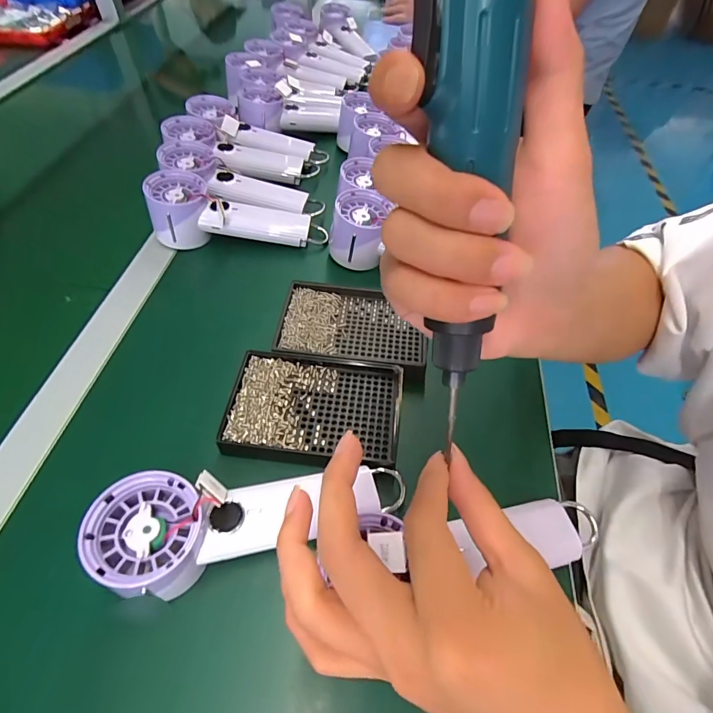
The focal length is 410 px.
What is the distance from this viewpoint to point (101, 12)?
2.978 ft

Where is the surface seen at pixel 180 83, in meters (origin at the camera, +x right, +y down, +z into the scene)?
(-0.635, -0.986, 1.467)

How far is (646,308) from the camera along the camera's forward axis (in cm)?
29.5

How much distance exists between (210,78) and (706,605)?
6.862 ft

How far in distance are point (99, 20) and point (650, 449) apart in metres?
1.271

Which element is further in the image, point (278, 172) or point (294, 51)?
point (294, 51)

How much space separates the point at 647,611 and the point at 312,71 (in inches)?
32.68

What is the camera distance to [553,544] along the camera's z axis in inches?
10.85

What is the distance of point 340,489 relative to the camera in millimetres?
176

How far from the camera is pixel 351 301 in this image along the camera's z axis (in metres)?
0.408

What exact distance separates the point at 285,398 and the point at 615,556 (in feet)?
0.989

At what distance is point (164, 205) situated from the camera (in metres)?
0.420

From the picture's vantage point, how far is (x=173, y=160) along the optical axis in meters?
0.479

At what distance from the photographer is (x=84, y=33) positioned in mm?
882

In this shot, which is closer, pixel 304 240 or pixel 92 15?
pixel 304 240

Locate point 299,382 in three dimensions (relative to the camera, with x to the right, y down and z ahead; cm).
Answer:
(-4.9, 2.2, 34.9)

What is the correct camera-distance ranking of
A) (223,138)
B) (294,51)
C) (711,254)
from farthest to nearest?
(294,51)
(223,138)
(711,254)

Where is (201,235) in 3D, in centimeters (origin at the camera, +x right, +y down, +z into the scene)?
(-17.4, -13.6, 45.7)

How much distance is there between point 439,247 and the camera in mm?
145

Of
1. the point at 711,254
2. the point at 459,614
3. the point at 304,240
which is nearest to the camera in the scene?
the point at 459,614

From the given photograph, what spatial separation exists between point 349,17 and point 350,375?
80.1 cm

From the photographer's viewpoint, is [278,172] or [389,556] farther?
[278,172]

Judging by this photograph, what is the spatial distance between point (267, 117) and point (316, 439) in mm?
476
